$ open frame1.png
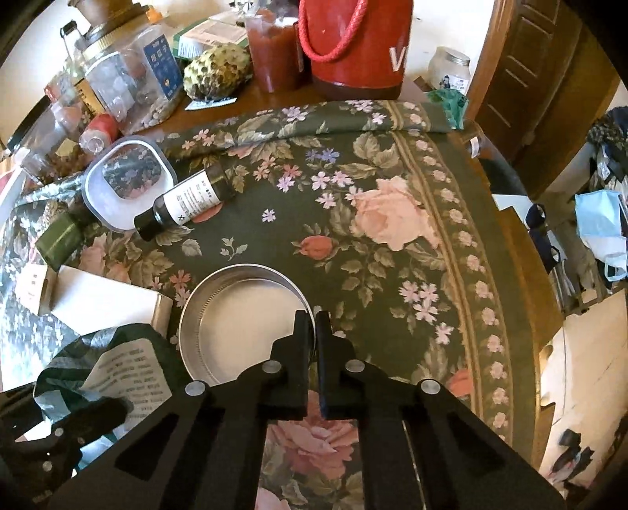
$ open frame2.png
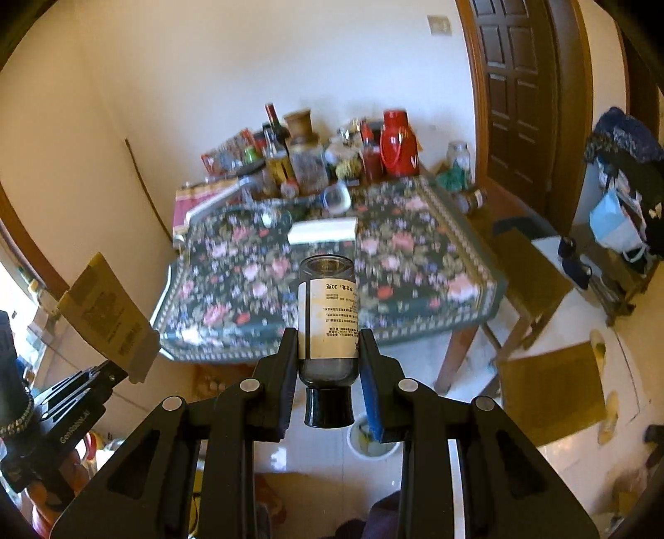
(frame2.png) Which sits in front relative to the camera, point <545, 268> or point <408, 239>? point <408, 239>
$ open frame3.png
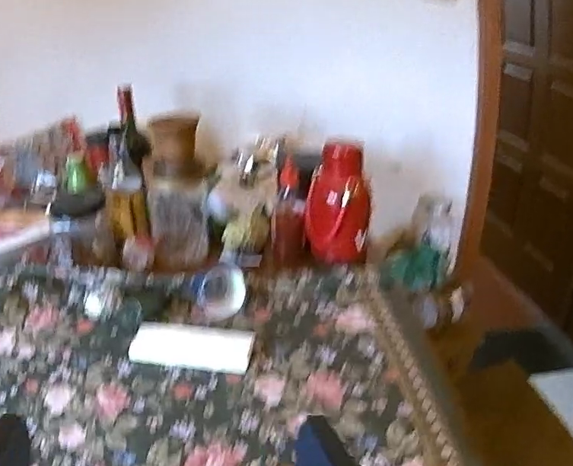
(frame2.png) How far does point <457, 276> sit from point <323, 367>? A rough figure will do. 37 cm
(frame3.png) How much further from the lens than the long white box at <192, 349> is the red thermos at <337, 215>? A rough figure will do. 16 cm
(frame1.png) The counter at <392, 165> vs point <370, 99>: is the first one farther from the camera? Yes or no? no
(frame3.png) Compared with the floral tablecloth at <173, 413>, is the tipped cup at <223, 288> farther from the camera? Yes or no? yes
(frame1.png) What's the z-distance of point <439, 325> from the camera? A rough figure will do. 13 cm
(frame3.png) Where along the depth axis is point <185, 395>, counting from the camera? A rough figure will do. 51 cm
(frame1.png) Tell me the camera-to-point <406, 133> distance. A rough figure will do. 19 cm
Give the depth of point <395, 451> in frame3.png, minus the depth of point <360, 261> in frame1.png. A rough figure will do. 31 cm
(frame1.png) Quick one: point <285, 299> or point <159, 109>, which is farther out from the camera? point <159, 109>
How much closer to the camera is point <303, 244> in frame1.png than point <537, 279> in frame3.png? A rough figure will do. 173 cm
